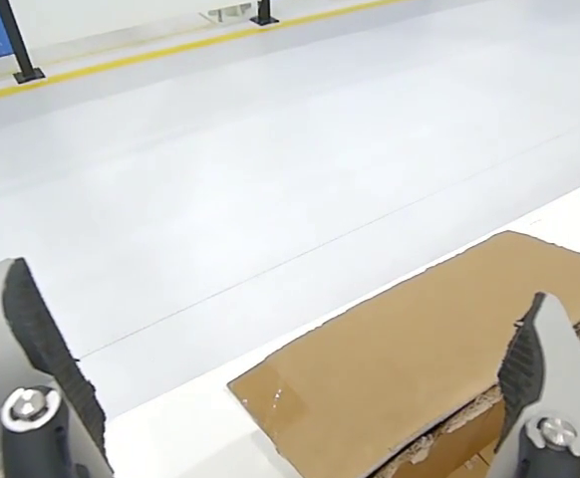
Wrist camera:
pixel (552,14) camera range = 11ft
pixel (107,157) camera range = 6ft
pixel (130,136) camera range = 7ft
pixel (371,28) camera range = 10ft
pixel (351,121) camera range = 7ft
pixel (123,268) camera range = 5ft
